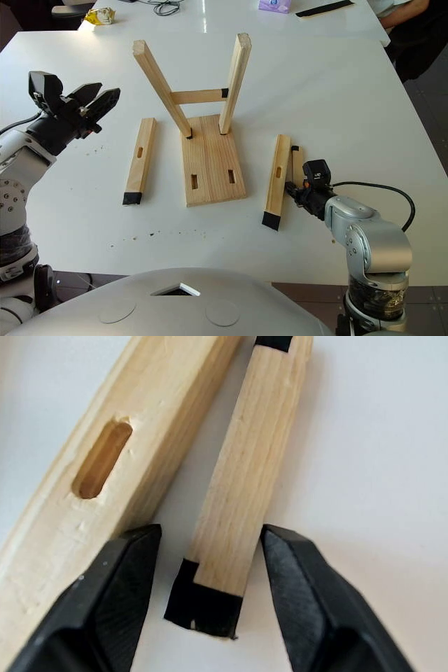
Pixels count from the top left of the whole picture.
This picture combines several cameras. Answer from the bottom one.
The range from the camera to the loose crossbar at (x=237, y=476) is 0.09 metres.
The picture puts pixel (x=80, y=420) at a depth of 0.09 metres.
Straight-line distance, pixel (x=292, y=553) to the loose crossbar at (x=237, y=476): 0.04 metres.
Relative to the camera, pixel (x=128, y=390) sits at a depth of 0.09 metres.
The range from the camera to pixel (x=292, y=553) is 0.07 metres.
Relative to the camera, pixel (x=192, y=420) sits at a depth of 0.10 metres.
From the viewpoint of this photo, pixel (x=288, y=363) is 0.11 metres away.
